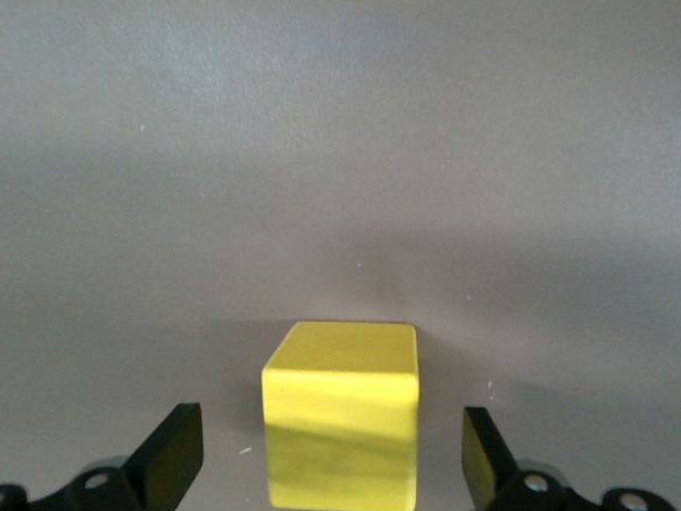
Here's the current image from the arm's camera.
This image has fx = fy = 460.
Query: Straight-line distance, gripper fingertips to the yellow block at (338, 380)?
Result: I estimate 3.2 centimetres.
